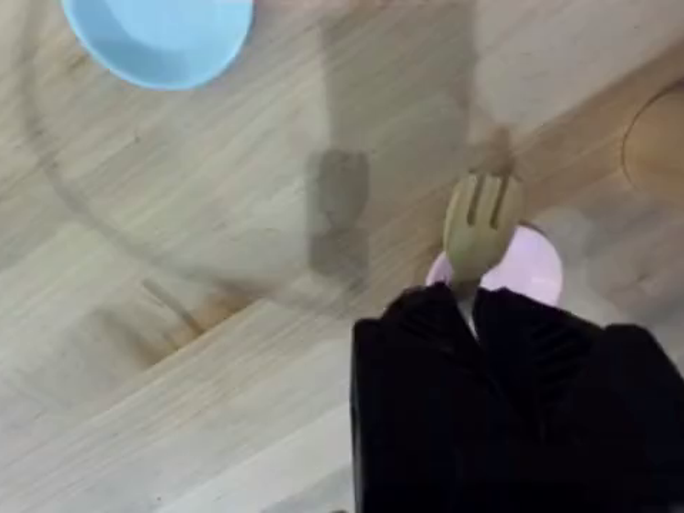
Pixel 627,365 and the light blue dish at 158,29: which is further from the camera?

That would be the light blue dish at 158,29.

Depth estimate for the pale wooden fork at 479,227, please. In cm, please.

About 18.8cm.

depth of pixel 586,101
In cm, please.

Its depth is about 26.5cm.

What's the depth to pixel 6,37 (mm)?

Looks like 230mm.

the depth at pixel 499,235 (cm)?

Maybe 18.9cm.

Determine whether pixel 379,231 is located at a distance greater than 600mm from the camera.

no

